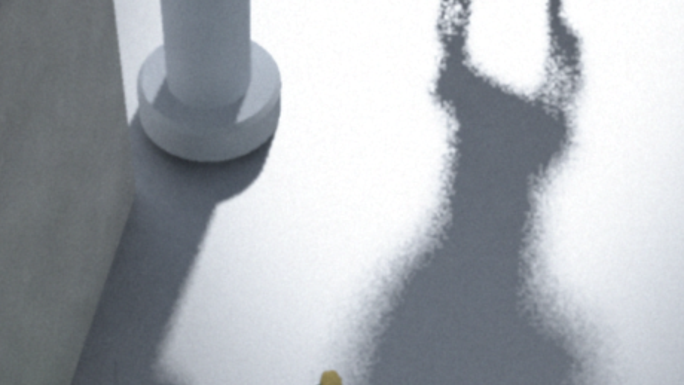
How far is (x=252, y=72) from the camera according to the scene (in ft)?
3.20

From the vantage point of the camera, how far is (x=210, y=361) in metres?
0.87

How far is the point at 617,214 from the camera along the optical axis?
95.9cm

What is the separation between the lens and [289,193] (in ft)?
3.15
